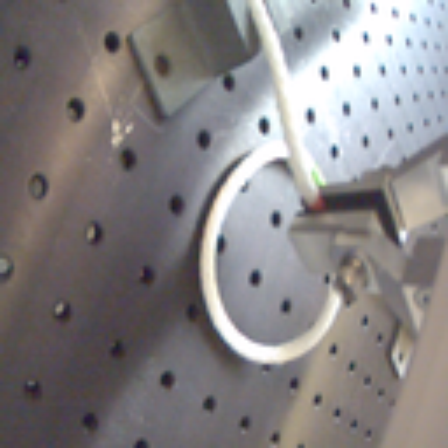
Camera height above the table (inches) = 5.1
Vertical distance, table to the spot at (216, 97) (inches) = 0.0
